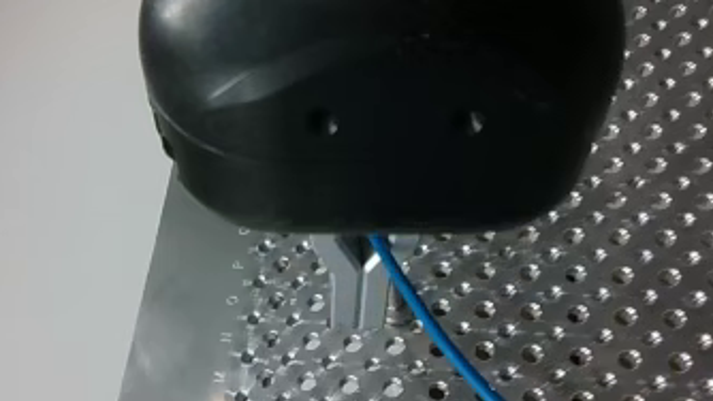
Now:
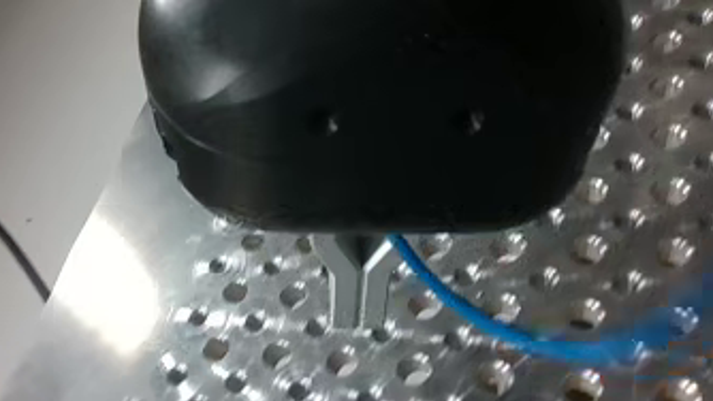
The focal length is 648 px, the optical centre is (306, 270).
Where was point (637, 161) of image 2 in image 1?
out of view
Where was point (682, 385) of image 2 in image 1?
out of view
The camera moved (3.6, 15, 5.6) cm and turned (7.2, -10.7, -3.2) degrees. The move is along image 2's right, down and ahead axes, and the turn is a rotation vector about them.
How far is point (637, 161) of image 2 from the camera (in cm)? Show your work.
Same point in image 1: out of view, so can't triangulate
Depth ≈ 18.3 cm
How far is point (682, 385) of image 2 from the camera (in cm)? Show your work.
Same point in image 1: out of view, so can't triangulate
Depth ≈ 14.7 cm
